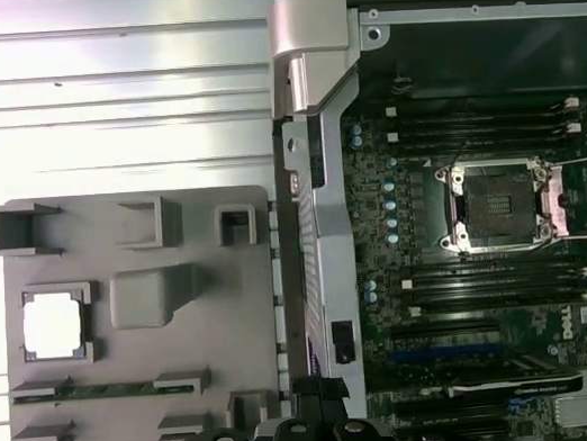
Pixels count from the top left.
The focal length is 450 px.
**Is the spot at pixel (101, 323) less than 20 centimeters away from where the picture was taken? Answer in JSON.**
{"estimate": false}

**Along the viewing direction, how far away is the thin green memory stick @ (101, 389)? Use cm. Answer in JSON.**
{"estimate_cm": 35.1}

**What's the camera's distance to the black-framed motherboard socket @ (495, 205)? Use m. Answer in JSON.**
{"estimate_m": 0.363}

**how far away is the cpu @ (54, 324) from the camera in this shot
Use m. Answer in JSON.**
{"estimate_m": 0.344}

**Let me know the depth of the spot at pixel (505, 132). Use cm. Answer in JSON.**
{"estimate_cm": 36.7}

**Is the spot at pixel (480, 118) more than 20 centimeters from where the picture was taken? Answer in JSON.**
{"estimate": true}

